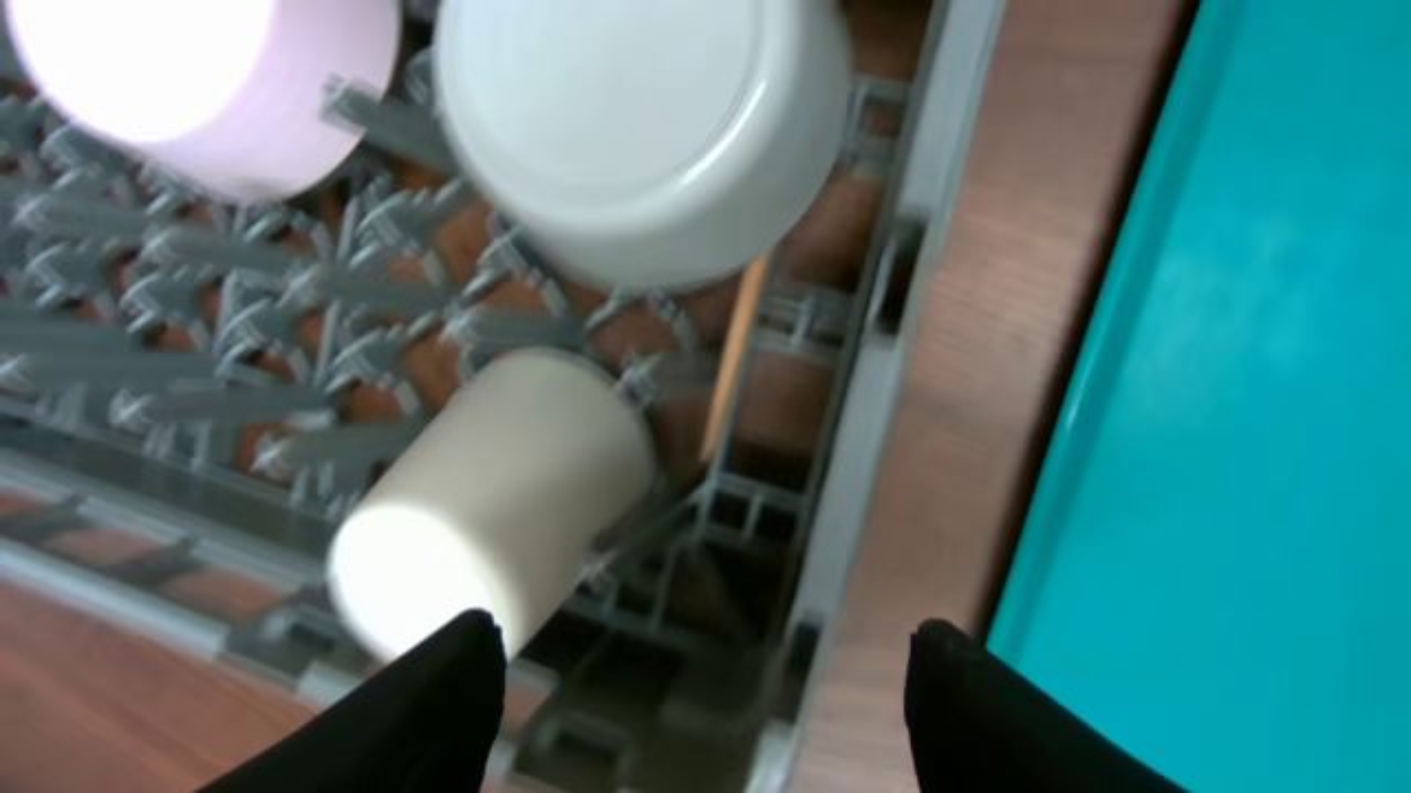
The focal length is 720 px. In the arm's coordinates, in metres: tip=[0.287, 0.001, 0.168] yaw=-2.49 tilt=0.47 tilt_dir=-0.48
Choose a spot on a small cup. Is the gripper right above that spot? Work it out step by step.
Small cup: at (521, 474)
Spot straight below the gripper: (803, 478)
Gap right in the image ≈ -0.077 m
Gap up in the image ≈ 0.007 m
Image right, in the arm's axes = (cos(yaw), sin(yaw)) = (cos(-2.49), sin(-2.49)) = (-0.795, -0.606)
Image up, in the arm's axes = (-sin(yaw), cos(yaw)) = (0.606, -0.795)
Move = gap right × image right + gap up × image up = -0.077 × (-0.795, -0.606) + 0.007 × (0.606, -0.795) = (0.065, 0.041) m
Target = tip + move = (0.287, 0.001) + (0.065, 0.041) = (0.352, 0.042) m
Length of the move = √(0.065² + 0.041²) = 0.077 m
Lined up (within 0.02 m)? 0.077 ≥ 0.02, so no
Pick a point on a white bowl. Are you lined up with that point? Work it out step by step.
White bowl: at (644, 113)
Spot straight below the gripper: (803, 478)
Gap right in the image ≈ -0.033 m
Gap up in the image ≈ 0.100 m
Image right, in the arm's axes = (cos(yaw), sin(yaw)) = (cos(-2.49), sin(-2.49)) = (-0.795, -0.606)
Image up, in the arm's axes = (-sin(yaw), cos(yaw)) = (0.606, -0.795)
Move = gap right × image right + gap up × image up = -0.033 × (-0.795, -0.606) + 0.100 × (0.606, -0.795) = (0.087, -0.060) m
Target = tip + move = (0.287, 0.001) + (0.087, -0.060) = (0.374, -0.059) m
Length of the move = √(0.087² + (-0.060)²) = 0.106 m
Lined up (within 0.02 m)? 0.106 ≥ 0.02, so no
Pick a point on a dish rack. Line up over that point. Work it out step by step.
Dish rack: at (243, 342)
Spot straight below the gripper: (803, 478)
Gap right in the image ≈ -0.238 m
Gap up in the image ≈ 0.049 m
Image right, in the arm's axes = (cos(yaw), sin(yaw)) = (cos(-2.49), sin(-2.49)) = (-0.795, -0.606)
Image up, in the arm's axes = (-sin(yaw), cos(yaw)) = (0.606, -0.795)
Move = gap right × image right + gap up × image up = -0.238 × (-0.795, -0.606) + 0.049 × (0.606, -0.795) = (0.219, 0.105) m
Target = tip + move = (0.287, 0.001) + (0.219, 0.105) = (0.506, 0.106) m
Length of the move = √(0.219² + 0.105²) = 0.243 m
Lined up before moving (within 0.02 m)? 0.243 ≥ 0.02, so no
